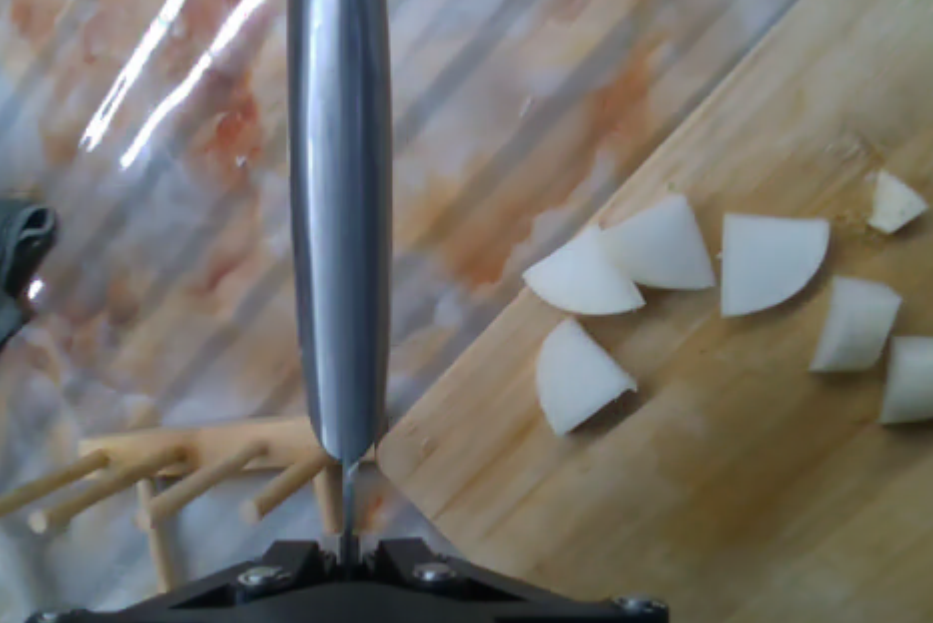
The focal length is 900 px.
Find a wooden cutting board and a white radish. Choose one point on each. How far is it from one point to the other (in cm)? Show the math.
Wooden cutting board: pixel (739, 501), depth ≈ 33.7 cm
White radish: pixel (863, 301), depth ≈ 29.0 cm
Difference in the image plane ≈ 7.7 cm
Depth difference = 33.7 − 29.0 = 4.7 cm
Distance = √(difference in the image plane² + depth difference²) = √(7.7² + 4.7²) = 9.0 cm
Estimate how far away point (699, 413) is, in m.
0.337
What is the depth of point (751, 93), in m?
0.318
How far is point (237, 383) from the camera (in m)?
0.428
